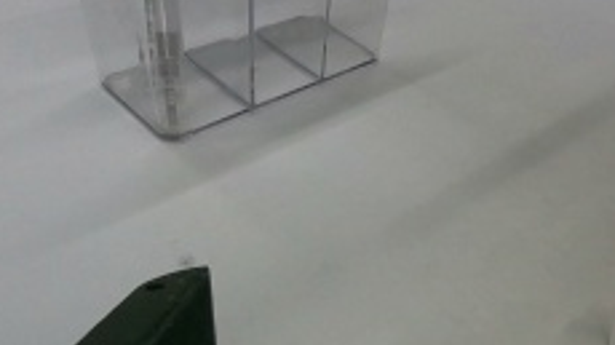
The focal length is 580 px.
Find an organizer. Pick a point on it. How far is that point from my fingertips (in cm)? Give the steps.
Where the fingertips would meet: pixel (426, 298), depth ~ 11.4 cm
Organizer: pixel (228, 20), depth ~ 21.9 cm
Ahead = object depth - fingertip depth = 21.9 - 11.4 = 10.5 cm
Right of the fingertips ~ -6.6 cm
Down from the fingertips ~ -9.8 cm
Distance = sqrt(ahead**2 + right**2 + down**2) = sqrt(10.5**2 + (-6.6)**2 + (-9.8)**2) = 15.8 cm
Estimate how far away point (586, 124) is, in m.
0.29
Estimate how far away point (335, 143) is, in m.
0.25
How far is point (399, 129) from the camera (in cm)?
26.6
